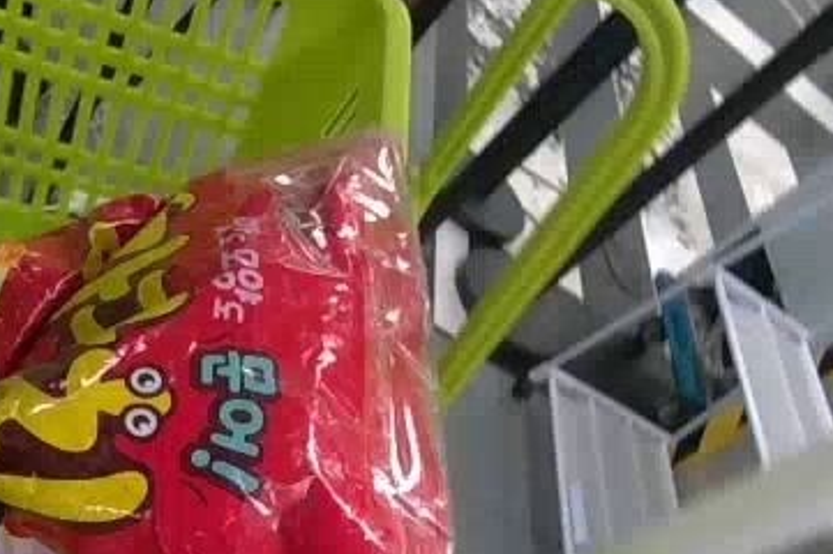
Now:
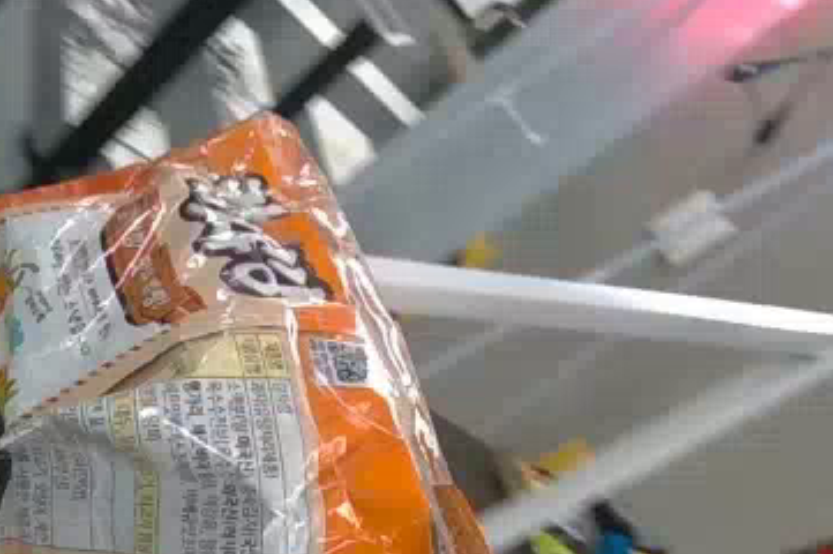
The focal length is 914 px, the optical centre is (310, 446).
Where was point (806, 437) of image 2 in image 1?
out of view
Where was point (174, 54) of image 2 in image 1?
[597, 70]
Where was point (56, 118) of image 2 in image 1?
[457, 149]
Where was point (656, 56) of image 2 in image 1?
out of view
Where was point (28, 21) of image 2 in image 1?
[434, 54]
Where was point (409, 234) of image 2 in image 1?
out of view
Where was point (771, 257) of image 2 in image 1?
out of view
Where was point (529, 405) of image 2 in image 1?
out of view
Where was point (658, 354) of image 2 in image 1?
out of view
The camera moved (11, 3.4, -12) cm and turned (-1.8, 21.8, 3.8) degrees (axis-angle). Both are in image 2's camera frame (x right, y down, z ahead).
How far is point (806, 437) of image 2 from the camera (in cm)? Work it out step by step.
In image 1: out of view, so can't triangulate
Estimated depth ≈ 173.1 cm
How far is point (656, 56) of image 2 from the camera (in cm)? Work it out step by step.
In image 1: out of view, so can't triangulate
Estimated depth ≈ 177.1 cm
